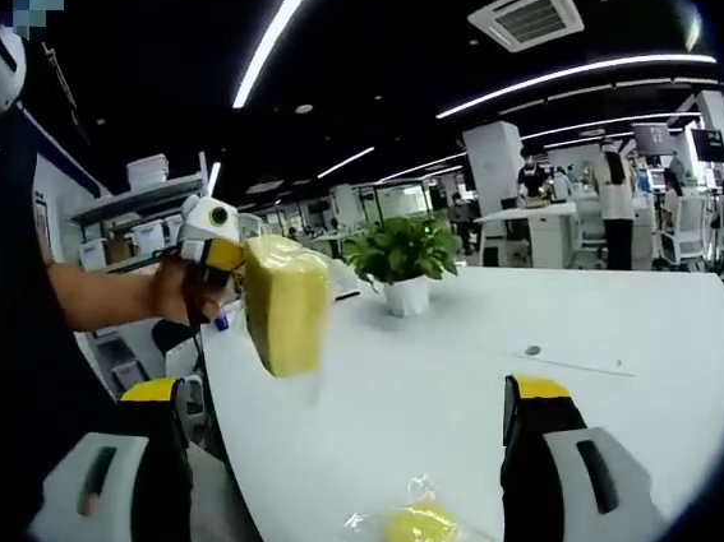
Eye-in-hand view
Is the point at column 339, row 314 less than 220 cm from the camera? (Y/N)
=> Y
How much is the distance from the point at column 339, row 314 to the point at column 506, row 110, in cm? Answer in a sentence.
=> The point at column 339, row 314 and the point at column 506, row 110 are 494.3 cm apart.
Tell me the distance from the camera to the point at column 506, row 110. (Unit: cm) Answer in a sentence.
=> The point at column 506, row 110 sits 374.9 cm from the camera.
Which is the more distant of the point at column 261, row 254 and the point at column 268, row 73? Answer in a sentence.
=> Depth comparison of the point at column 261, row 254 and the point at column 268, row 73: the farther is the point at column 268, row 73.
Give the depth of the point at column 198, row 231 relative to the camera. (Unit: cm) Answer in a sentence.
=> The point at column 198, row 231 is at a depth of 27.5 cm.
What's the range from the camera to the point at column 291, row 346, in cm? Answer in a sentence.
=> The distance from the camera to the point at column 291, row 346 is 15.3 cm.
